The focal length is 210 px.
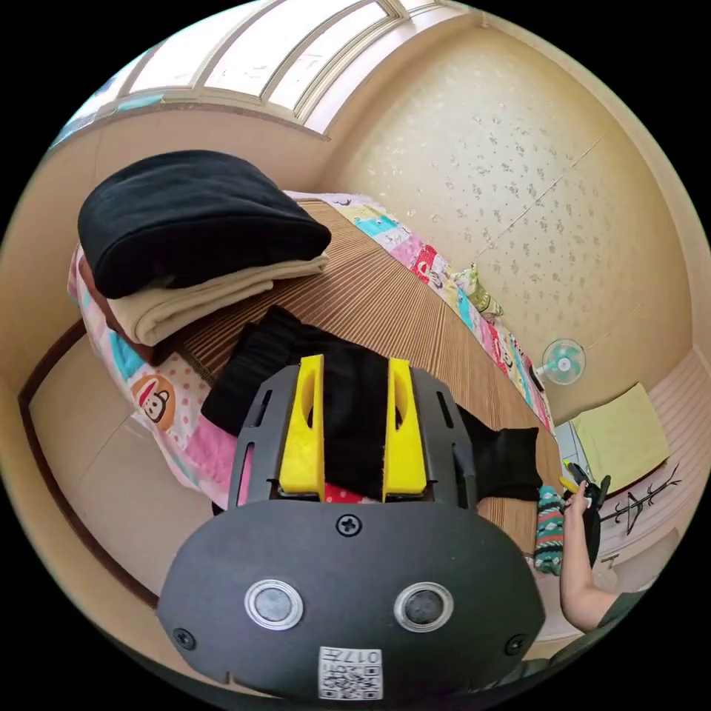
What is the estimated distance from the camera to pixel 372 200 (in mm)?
1271

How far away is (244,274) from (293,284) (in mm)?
176

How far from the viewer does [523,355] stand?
1.459 m

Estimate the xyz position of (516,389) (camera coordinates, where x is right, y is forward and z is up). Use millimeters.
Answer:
(854, 935, -145)

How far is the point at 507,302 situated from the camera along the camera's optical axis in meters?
1.368

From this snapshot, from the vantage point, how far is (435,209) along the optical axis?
1214mm

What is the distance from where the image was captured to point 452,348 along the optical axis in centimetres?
68.2

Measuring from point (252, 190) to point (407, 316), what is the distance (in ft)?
1.661

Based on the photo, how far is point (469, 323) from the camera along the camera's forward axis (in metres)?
0.969

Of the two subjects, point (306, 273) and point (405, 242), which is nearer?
point (306, 273)

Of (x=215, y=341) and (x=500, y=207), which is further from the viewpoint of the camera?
(x=500, y=207)

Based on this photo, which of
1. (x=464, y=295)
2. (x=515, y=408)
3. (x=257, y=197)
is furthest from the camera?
(x=464, y=295)

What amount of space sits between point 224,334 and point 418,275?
835mm

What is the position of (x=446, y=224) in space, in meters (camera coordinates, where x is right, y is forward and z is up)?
(0.644, 1.247, 1.006)

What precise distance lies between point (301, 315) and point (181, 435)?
0.934 ft

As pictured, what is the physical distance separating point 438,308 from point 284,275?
2.090 feet

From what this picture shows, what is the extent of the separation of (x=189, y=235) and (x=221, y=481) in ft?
0.884

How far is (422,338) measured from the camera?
1.941ft

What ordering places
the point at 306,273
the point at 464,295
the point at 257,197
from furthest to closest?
the point at 464,295, the point at 306,273, the point at 257,197

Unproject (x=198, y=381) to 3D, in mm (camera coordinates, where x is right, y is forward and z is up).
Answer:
(-206, 222, -24)

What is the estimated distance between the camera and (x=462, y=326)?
0.856 m

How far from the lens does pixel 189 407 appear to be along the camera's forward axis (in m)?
0.201

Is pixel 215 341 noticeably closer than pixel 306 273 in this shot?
Yes
